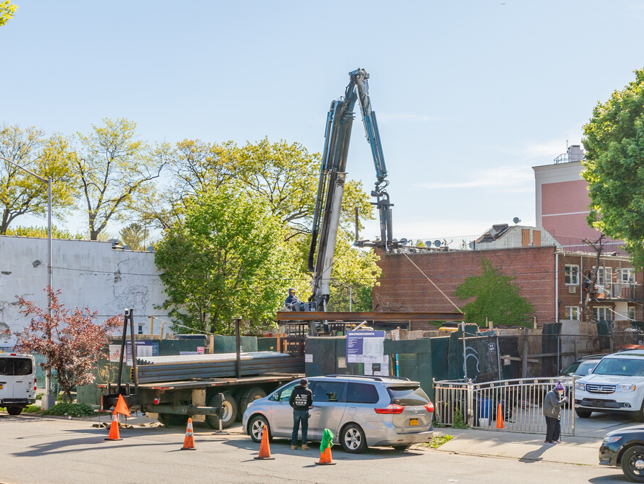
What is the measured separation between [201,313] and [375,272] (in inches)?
557

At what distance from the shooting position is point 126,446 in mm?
16575

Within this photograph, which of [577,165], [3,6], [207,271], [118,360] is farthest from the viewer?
[577,165]

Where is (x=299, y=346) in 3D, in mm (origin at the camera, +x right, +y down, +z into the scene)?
(-737, 3339, 25172)

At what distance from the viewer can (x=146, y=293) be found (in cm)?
4509

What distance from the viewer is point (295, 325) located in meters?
32.0

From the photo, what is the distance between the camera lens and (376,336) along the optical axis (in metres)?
21.1

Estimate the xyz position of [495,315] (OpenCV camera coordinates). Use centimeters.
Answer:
(1092, 462, 4944)

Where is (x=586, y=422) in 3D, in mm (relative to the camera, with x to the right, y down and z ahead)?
(7141, 4857, 21121)

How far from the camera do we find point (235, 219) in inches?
1706

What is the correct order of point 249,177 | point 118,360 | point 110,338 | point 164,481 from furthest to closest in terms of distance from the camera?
point 249,177
point 110,338
point 118,360
point 164,481

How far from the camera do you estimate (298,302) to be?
29243mm

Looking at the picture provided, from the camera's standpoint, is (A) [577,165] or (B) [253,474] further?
(A) [577,165]

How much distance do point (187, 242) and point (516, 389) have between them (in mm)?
25852

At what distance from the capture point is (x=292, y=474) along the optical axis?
1317 cm

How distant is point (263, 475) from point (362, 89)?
18238mm

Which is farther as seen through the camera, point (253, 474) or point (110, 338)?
point (110, 338)

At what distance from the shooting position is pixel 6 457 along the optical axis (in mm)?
15014

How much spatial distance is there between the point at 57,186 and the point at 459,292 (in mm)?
29515

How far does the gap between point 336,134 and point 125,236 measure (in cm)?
4603

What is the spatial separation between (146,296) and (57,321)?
19819 mm

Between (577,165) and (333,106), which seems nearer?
(333,106)

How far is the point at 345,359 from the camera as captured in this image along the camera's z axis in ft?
71.9
